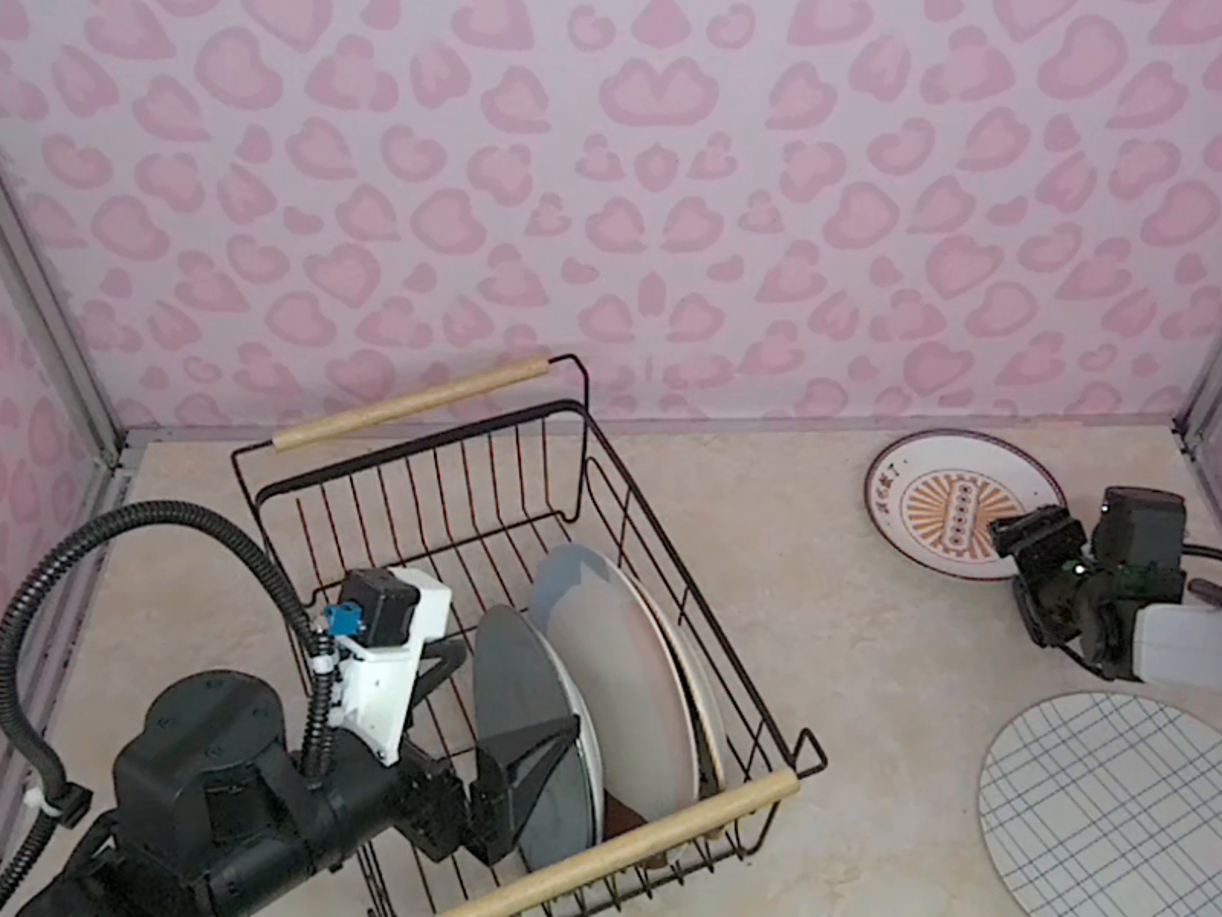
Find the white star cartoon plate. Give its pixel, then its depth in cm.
(689, 686), 78.5 cm
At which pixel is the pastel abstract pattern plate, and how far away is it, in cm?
(634, 653), 80.7 cm
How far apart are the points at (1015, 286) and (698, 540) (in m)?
0.402
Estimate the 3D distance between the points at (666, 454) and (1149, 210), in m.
0.513
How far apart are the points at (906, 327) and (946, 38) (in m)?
0.300
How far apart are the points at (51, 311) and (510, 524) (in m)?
0.496
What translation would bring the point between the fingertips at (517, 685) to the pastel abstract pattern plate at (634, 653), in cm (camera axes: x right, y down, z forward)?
7.3, -0.1, 15.4
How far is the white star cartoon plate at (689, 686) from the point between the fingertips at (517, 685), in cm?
17.3
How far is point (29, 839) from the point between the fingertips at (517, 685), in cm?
25.6
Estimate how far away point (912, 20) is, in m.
0.941
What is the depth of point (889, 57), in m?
0.959
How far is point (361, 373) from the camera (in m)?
1.206
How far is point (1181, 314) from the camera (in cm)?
116.1
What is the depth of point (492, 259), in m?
1.102
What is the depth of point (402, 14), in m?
0.929
